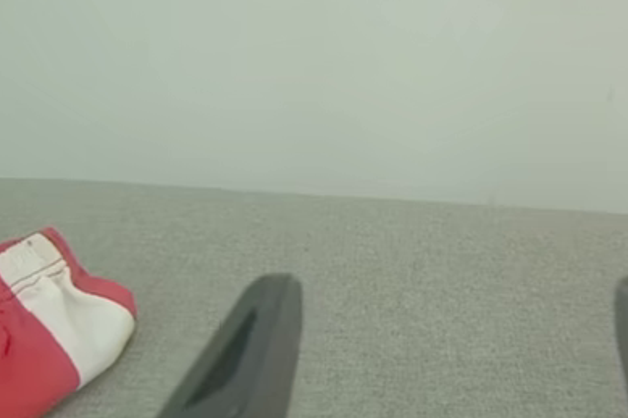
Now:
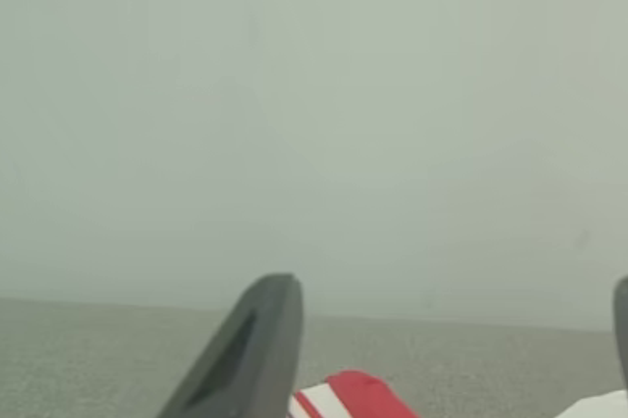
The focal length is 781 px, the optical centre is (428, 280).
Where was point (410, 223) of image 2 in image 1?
[479, 121]
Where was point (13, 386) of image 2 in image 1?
[151, 236]
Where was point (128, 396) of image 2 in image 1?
[249, 242]
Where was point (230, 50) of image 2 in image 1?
out of view
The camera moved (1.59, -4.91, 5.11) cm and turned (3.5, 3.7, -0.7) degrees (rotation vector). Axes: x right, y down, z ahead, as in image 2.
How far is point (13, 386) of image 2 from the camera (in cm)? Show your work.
Match in image 1: (151, 236)
Lens distortion: small
Corrected for the turn = (151, 236) rotated by (-3.5, -3.7, 0.7) degrees = (94, 279)
Shift in y = 279 - 386 = -107 px
Pixels from centre = 279 - 280 = -1 px
Depth = (focal length * move down - pixels from centre * move ahead) / shift = (781 * (-4.91) - (-1) * 5.11) / (-107) = (-3834.71 - (-5.11)) / (-107) = -3829.6 / (-107) = 35.8 cm
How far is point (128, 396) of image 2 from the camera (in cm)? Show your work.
Match in image 1: (249, 242)
Lens distortion: small
Corrected for the turn = (249, 242) rotated by (-3.5, -3.7, 0.7) degrees = (195, 287)
Shift in y = 287 - 396 = -109 px
Pixels from centre = 287 - 280 = 7 px
Depth = (focal length * move down - pixels from centre * move ahead) / shift = (781 * (-4.91) - 7 * 5.11) / (-109) = (-3834.71 - 35.77) / (-109) = -3870.48 / (-109) = 35.5 cm
